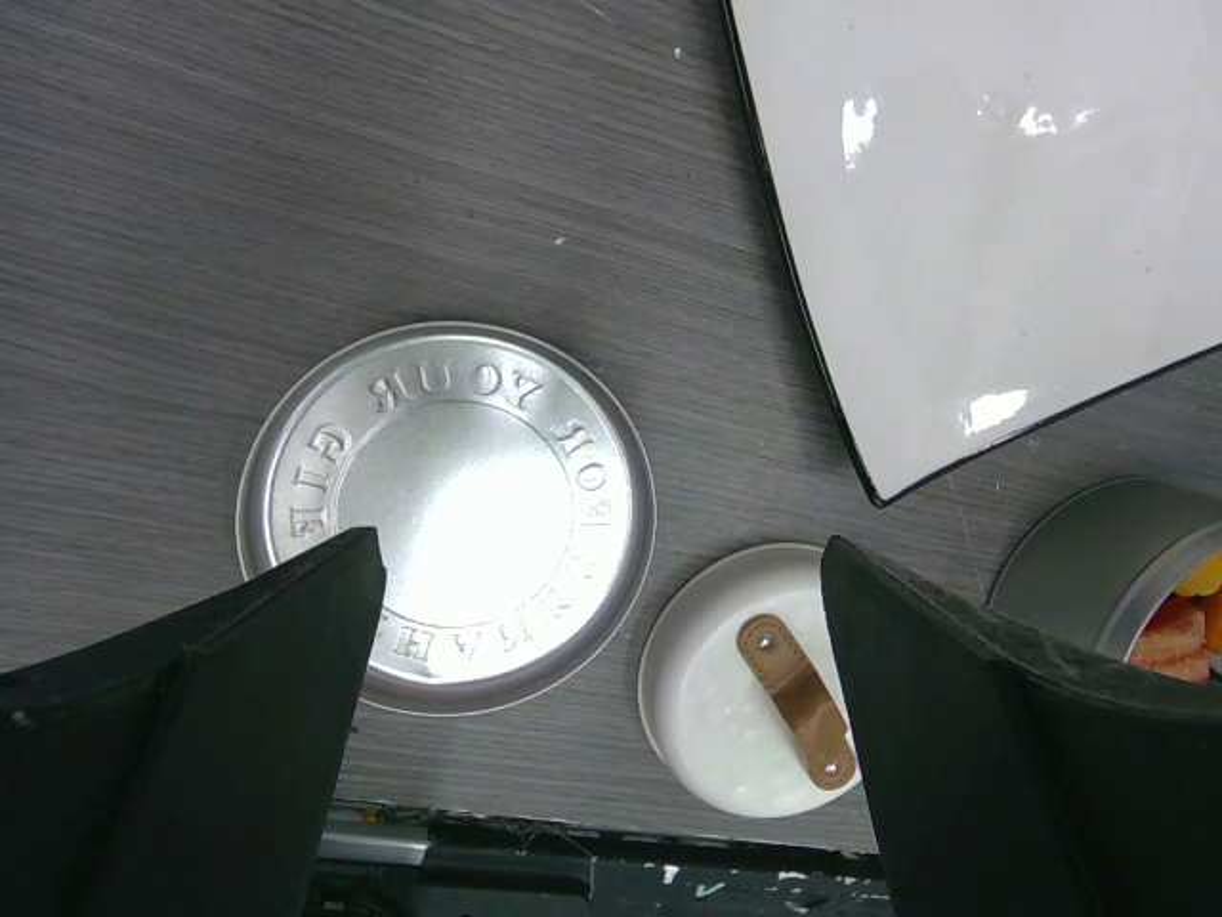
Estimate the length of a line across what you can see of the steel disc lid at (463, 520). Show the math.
True span ≈ 14.2 cm
Opposite edges: (315, 367), (592, 653)
Span in pixels = √((592 - 315)² + (653 - 367)²) = 398 px
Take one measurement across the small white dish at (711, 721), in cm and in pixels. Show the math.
True span ≈ 10.1 cm
Opposite edges: (719, 562), (761, 817)
Span in pixels = √((761 - 719)² + (817 - 562)²) = 258 px
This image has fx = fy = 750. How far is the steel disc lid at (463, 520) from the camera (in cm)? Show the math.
Depth = focal length · true span / span in pixels = 750 · 14.2 / 398 = 26.8 cm
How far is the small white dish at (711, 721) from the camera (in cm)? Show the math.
Depth = focal length · true span / span in pixels = 750 · 10.1 / 258 = 29.4 cm
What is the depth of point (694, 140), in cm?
25.3
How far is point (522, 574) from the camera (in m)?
0.272
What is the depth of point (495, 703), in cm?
27.7
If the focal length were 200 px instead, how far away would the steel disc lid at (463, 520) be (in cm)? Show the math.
Depth = focal length · true span / span in pixels = 200 · 14.2 / 398 = 7.1 cm
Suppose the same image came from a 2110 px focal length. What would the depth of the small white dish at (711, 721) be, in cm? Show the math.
Depth = focal length · true span / span in pixels = 2110 · 10.1 / 258 = 82.6 cm
